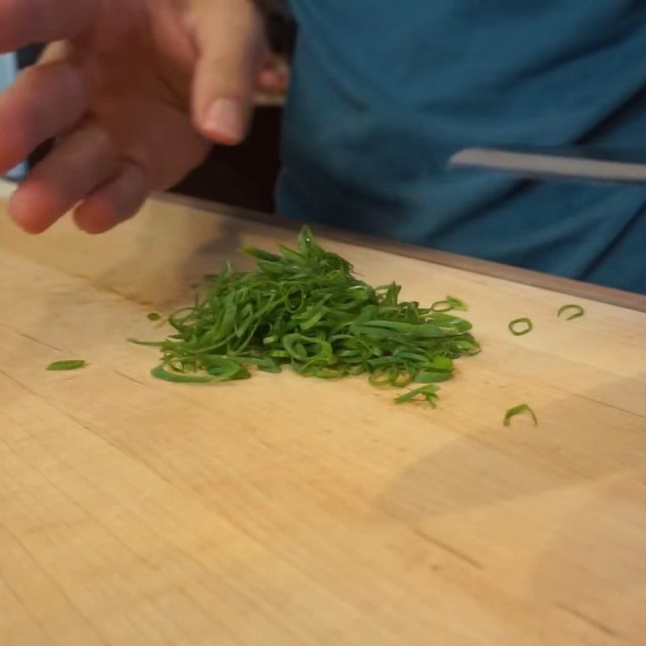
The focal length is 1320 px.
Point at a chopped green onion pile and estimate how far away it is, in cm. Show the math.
Location: (312, 327)
Endpoints: (136, 341), (472, 337)
Apparent span = √((472 − 136)² + (341 − 337)²) = 336 px
Real span ≈ 12.5 cm
Depth = focal length × real span ÷ apparent span = 1320 × 12.5 ÷ 336 = 49.1 cm
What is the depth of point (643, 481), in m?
0.403
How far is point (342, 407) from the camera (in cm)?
44.8
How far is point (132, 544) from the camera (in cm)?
37.9
